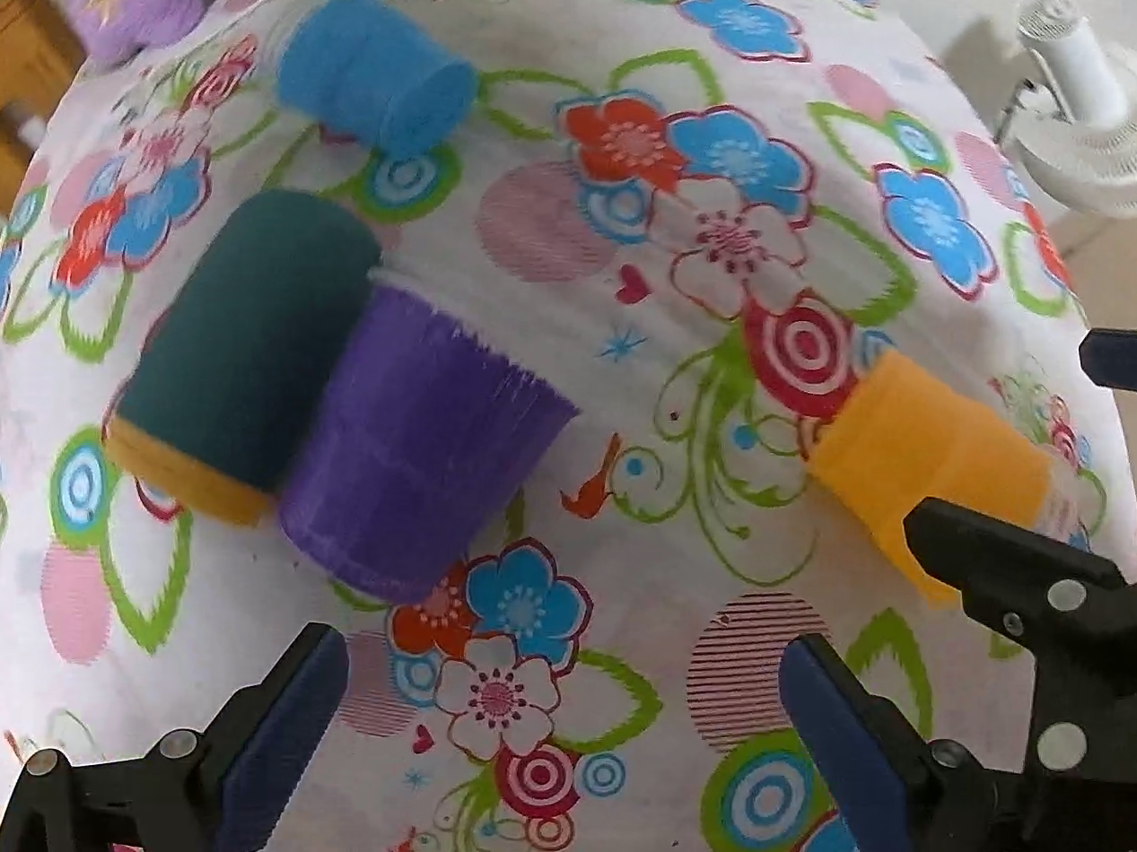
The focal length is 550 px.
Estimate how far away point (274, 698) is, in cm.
8.3
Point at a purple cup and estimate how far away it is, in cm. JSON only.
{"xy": [427, 434], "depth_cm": 12.9}
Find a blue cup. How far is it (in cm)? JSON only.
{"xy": [362, 70], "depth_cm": 16.8}
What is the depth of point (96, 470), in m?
0.186
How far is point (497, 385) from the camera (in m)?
0.129
